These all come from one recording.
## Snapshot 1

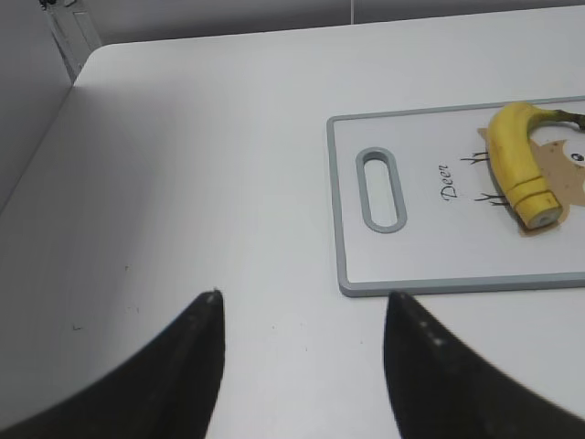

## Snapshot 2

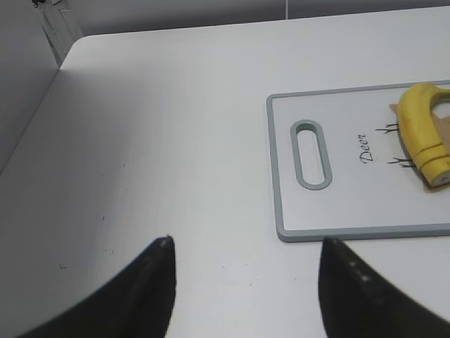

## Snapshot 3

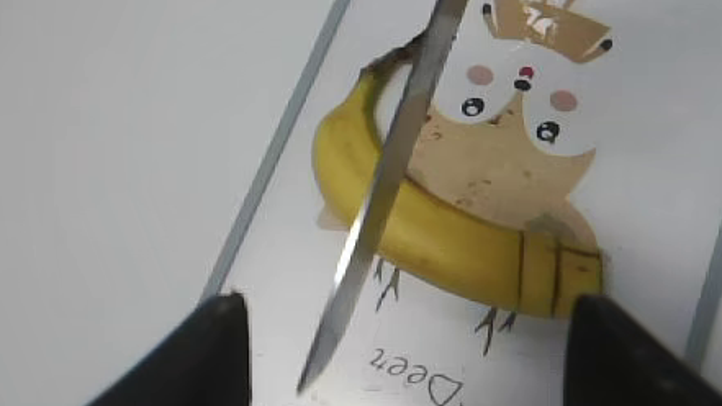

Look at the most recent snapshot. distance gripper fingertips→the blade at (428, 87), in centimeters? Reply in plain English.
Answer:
I'd put it at 29.6 cm.
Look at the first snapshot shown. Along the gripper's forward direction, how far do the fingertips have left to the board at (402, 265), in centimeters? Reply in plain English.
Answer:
Roughly 24.3 cm ahead of the tips.
